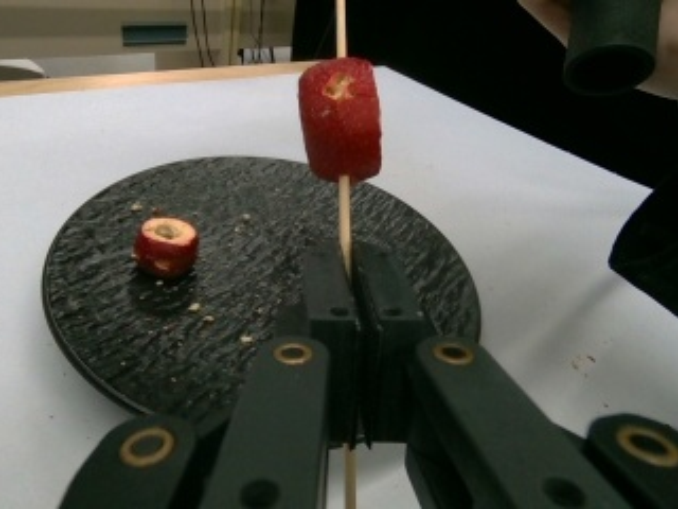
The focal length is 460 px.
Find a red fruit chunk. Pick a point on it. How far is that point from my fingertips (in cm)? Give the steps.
Where the fingertips would meet: pixel (338, 285), depth ≈ 11.4 cm
Red fruit chunk: pixel (166, 244), depth ≈ 21.2 cm
Forward = object depth - fingertip depth = 21.2 - 11.4 = 9.8 cm
Right of the fingertips ≈ -7.1 cm
Down from the fingertips ≈ -1.2 cm
Distance = sqrt(forward^2 + right^2 + down^2) = sqrt(9.8^2 + (-7.1)^2 + (-1.2)^2) = 12.2 cm
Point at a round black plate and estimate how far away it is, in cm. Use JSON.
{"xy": [162, 355], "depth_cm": 18.2}
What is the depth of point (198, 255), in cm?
24.2
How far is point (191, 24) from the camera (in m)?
1.452
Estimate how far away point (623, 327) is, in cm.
26.4
